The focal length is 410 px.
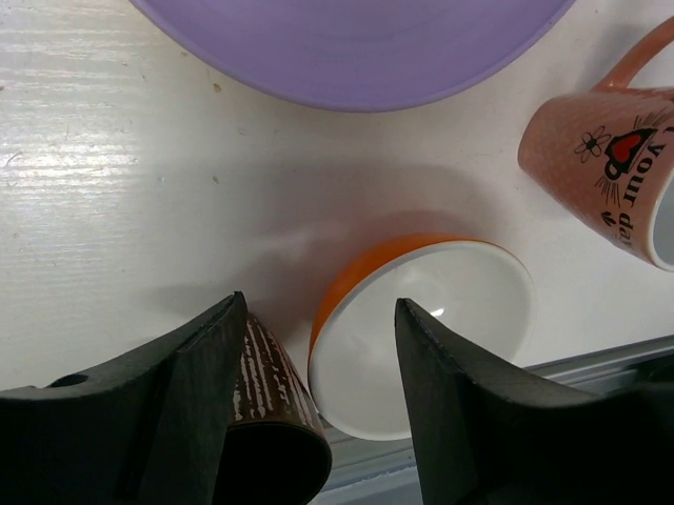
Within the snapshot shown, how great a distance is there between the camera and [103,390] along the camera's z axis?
0.209 feet

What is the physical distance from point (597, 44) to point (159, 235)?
235 mm

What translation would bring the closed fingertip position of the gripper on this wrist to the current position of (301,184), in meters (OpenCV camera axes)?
(-0.010, -0.051, 0.047)

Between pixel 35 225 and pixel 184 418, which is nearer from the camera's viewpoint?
pixel 184 418

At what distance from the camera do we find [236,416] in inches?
5.57

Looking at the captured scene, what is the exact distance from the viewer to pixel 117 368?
83 millimetres

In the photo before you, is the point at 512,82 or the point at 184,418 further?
the point at 512,82

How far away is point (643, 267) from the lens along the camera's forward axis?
0.30 m

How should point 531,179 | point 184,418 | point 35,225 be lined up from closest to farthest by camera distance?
point 184,418 < point 35,225 < point 531,179

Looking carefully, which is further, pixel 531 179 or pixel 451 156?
pixel 531 179

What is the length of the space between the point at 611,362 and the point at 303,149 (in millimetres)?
332

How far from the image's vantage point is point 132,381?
72 millimetres

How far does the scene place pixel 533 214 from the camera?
0.25 metres

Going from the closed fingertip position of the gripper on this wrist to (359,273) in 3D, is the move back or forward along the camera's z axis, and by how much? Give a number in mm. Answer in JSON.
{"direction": "forward", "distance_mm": 31}

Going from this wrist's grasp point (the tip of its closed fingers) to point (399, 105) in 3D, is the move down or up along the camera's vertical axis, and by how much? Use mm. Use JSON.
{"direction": "up", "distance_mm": 73}

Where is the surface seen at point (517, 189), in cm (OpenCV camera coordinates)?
(10.4, -3.8, 23.5)

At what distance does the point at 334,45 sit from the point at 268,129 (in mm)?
45

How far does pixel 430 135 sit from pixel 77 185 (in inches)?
6.29

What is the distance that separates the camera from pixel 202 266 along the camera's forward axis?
0.660 feet

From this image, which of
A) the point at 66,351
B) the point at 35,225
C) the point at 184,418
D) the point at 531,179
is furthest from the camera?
the point at 531,179

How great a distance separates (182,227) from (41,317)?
7.8cm

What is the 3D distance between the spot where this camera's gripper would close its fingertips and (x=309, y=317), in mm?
87

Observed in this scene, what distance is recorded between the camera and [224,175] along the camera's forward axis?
0.602 feet

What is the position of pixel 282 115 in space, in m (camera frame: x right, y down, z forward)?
(-0.023, -0.061, 0.178)

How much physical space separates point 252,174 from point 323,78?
5.6 cm

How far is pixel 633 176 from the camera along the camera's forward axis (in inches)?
5.99

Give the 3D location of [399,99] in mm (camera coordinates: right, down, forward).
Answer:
(24, -58, 152)
